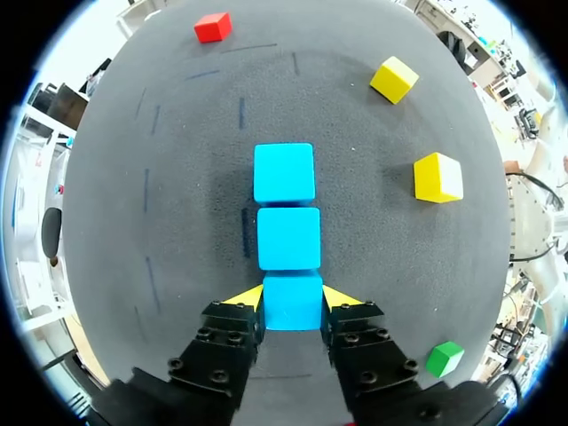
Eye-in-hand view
range to the point at column 183, row 291: 11.2 cm
line length the point at column 393, row 105 to the point at column 206, row 167: 16.7 cm
depth reading for the point at column 354, row 126: 12.5 cm
the point at column 408, row 319 distance from lens: 11.9 cm
measured depth of the point at column 371, row 286: 11.9 cm
the point at column 198, row 168 z distance from camera: 11.8 cm
camera depth of the point at column 206, row 167: 11.8 cm
